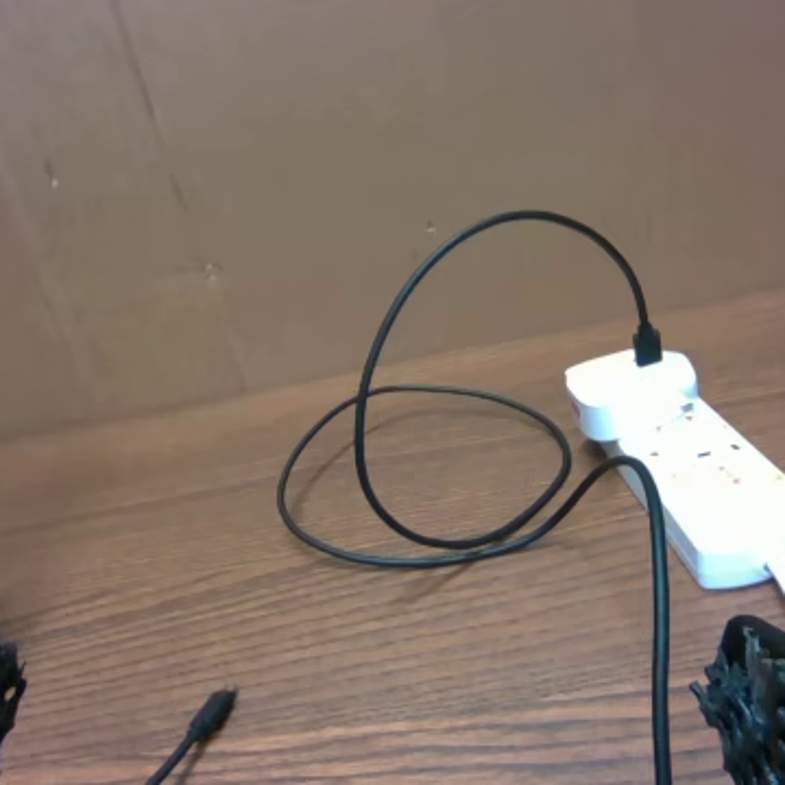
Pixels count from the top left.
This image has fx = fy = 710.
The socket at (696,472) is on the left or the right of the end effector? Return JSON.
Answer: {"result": "right"}
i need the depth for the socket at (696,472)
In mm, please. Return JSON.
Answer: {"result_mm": 354}
